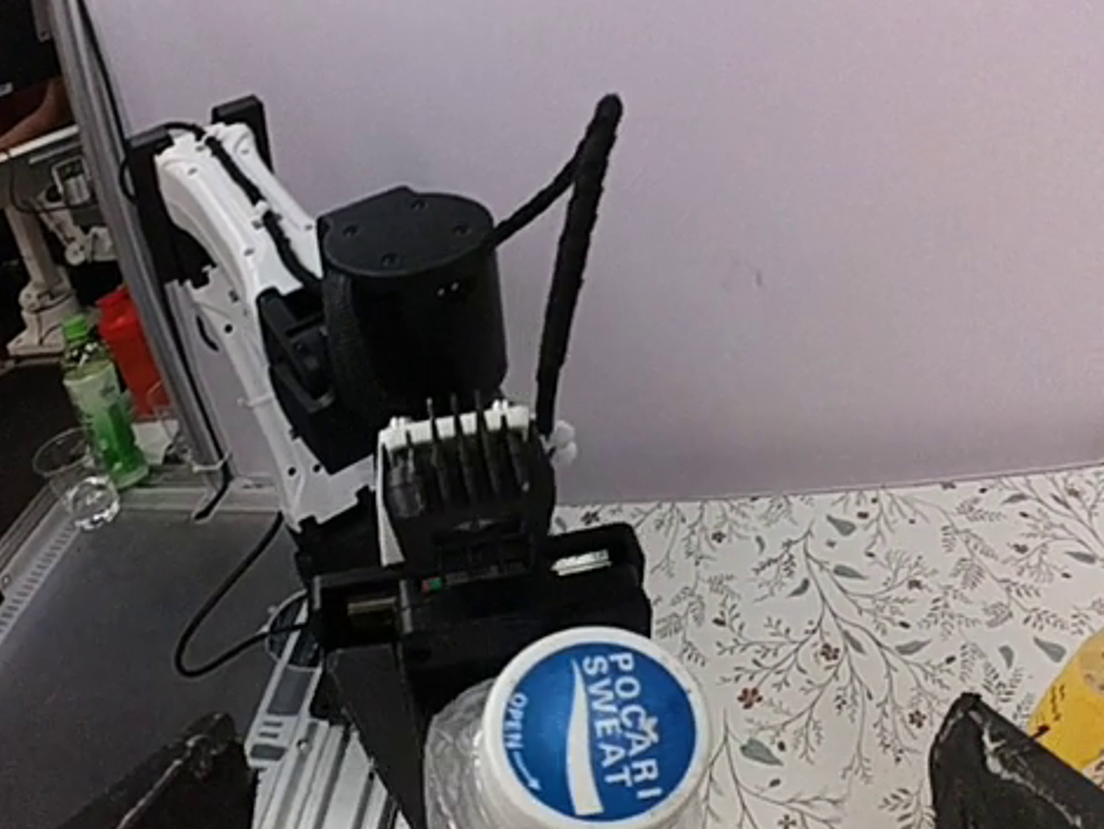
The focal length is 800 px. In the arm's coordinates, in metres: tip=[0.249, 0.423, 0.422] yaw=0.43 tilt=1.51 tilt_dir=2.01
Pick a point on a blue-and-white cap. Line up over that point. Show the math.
Blue-and-white cap: at (590, 740)
Where the gripper would land: (589, 760)
Gap right in the image ≈ 0.000 m
Gap up in the image ≈ 0.000 m
Image right, in the arm's axes = (cos(yaw), sin(yaw)) = (cos(0.43), sin(0.43)) = (0.909, 0.417)
Image up, in the arm's axes = (-sin(yaw), cos(yaw)) = (-0.417, 0.909)
Move = gap right × image right + gap up × image up = 0.000 × (0.909, 0.417) + 0.000 × (-0.417, 0.909) = (0.000, 0.000) m
Goal = tip + move = (0.249, 0.423) + (0.000, 0.000) = (0.249, 0.423) m
Distance to move = √(0.000² + 0.000²) = 0.000 m
Lined up before moving (within 0.02 m)? 0.000 < 0.02, so yes
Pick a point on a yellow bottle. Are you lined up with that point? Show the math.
Yellow bottle: at (1100, 684)
Where the gripper would land: (589, 760)
Gap right in the image ≈ 0.236 m
Gap up in the image ≈ 0.142 m
Image right, in the arm's axes = (cos(yaw), sin(yaw)) = (cos(0.43), sin(0.43)) = (0.909, 0.417)
Image up, in the arm's axes = (-sin(yaw), cos(yaw)) = (-0.417, 0.909)
Move = gap right × image right + gap up × image up = 0.236 × (0.909, 0.417) + 0.142 × (-0.417, 0.909) = (0.155, 0.227) m
Goal = tip + move = (0.249, 0.423) + (0.155, 0.227) = (0.404, 0.650) m
Distance to move = √(0.155² + 0.227²) = 0.275 m
Lined up (within 0.02 m)? 0.275 ≥ 0.02, so no
